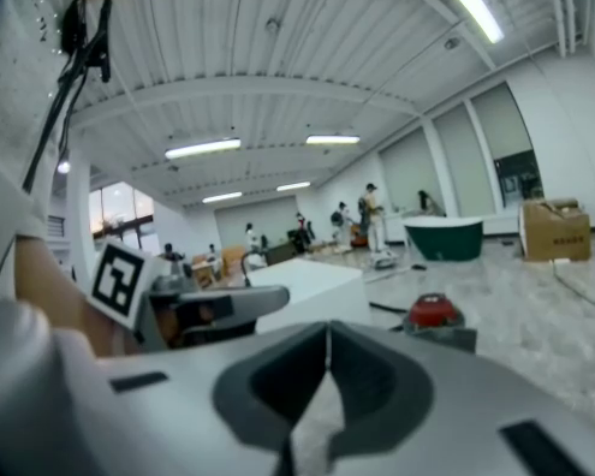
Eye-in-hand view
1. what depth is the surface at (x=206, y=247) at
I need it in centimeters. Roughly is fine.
645 cm.
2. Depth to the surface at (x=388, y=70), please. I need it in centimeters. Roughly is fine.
180 cm.
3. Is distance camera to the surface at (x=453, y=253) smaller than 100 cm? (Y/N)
N.
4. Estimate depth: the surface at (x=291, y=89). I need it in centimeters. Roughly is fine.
192 cm.
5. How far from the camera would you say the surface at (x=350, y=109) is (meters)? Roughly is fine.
2.81 m.
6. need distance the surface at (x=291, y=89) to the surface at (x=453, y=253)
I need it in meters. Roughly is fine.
3.07 m.
